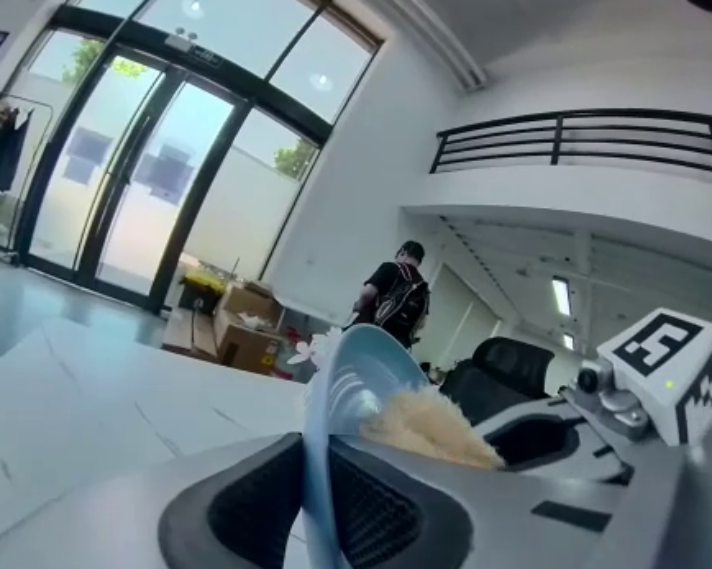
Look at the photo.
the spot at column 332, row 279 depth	2.85 meters
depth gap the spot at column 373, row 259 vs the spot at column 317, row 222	0.49 meters
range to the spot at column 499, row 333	5.73 meters
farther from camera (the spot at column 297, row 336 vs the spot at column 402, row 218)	The spot at column 402, row 218
